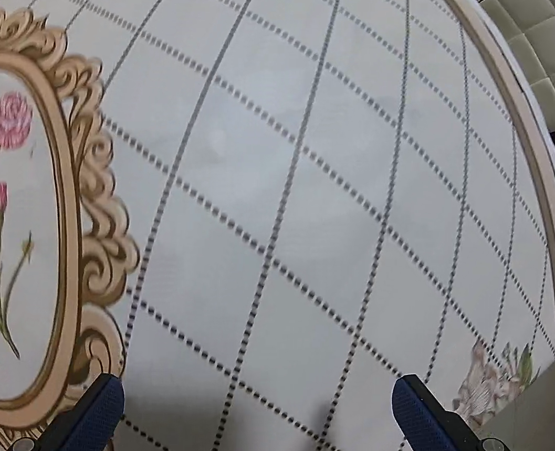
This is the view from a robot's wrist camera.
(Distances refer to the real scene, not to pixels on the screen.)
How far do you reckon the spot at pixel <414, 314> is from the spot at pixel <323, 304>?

5.7 cm

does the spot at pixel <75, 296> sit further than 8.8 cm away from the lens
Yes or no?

Yes

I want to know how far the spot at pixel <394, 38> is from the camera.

20.0 cm

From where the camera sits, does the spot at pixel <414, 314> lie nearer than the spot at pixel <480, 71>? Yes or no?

Yes

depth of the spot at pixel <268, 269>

15.6 cm

